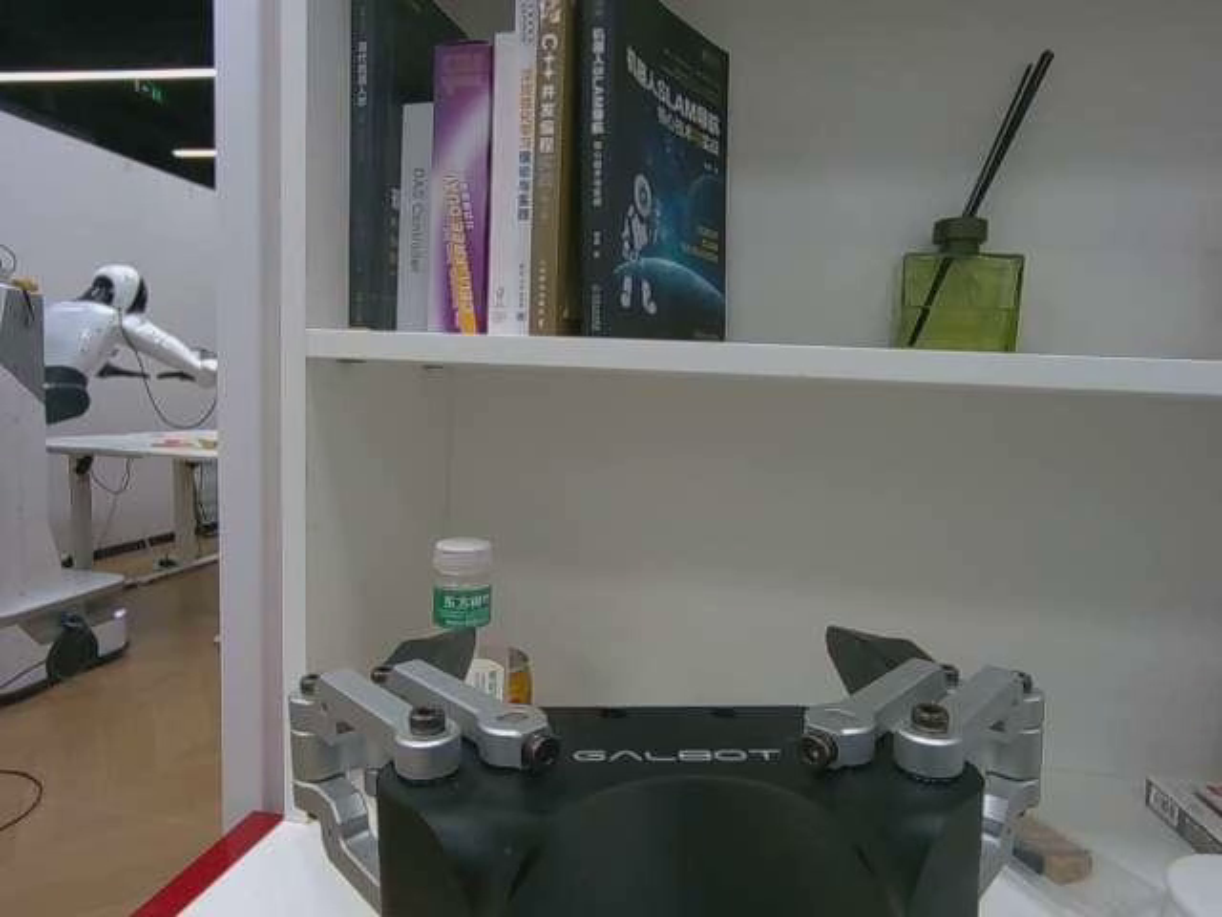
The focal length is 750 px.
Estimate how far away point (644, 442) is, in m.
0.69
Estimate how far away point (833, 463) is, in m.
0.66
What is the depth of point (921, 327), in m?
0.60
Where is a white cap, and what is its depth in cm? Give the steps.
Location: (455, 554)
Edges: (434, 556), (491, 556)
Size in the image = 491 − 434 = 57 px
Physical size ≈ 3.9 cm
Distance from the camera = focal length × physical size ÷ size in the image = 750 × 3.9 ÷ 57 = 51.3 cm
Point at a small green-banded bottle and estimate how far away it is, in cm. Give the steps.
Location: (974, 306)
Edges: (904, 278), (1019, 289)
Size in the image = √((1019 − 904)² + (289 − 278)²) = 116 px
Physical size ≈ 8.7 cm
Distance from the camera = focal length × physical size ÷ size in the image = 750 × 8.7 ÷ 116 = 56.2 cm
